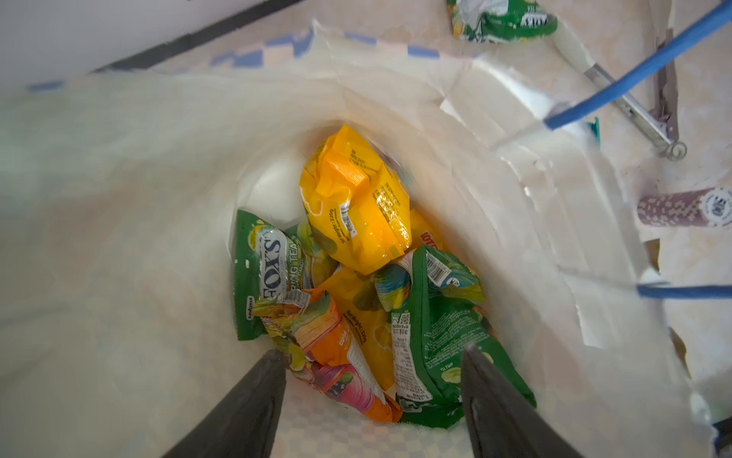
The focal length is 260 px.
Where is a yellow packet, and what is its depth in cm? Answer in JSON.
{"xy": [354, 194], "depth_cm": 25.0}
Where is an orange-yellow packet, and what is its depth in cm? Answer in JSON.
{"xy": [301, 317], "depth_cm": 24.1}
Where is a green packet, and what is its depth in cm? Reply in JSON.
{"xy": [496, 21], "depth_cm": 32.0}
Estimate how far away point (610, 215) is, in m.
0.103
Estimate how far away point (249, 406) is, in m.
0.070
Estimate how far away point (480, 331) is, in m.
0.210
